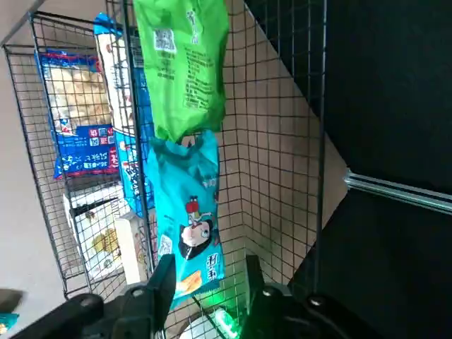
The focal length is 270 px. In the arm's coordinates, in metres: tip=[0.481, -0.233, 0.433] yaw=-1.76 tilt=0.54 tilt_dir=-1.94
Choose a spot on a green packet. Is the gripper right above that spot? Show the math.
Green packet: at (182, 33)
Spot straight below the gripper: (188, 242)
Gap right in the image ≈ -0.003 m
Gap up in the image ≈ 0.127 m
Image right, in the arm's axes = (cos(yaw), sin(yaw)) = (cos(-1.76), sin(-1.76)) = (-0.188, -0.982)
Image up, in the arm's axes = (-sin(yaw), cos(yaw)) = (0.982, -0.188)
Move = gap right × image right + gap up × image up = -0.003 × (-0.188, -0.982) + 0.127 × (0.982, -0.188) = (0.125, -0.021) m
New position = tip + move = (0.481, -0.233) + (0.125, -0.021) = (0.606, -0.254) m
Length of the move = √(0.125² + (-0.021)²) = 0.127 m
Lined up (within 0.02 m)? 0.127 ≥ 0.02, so no
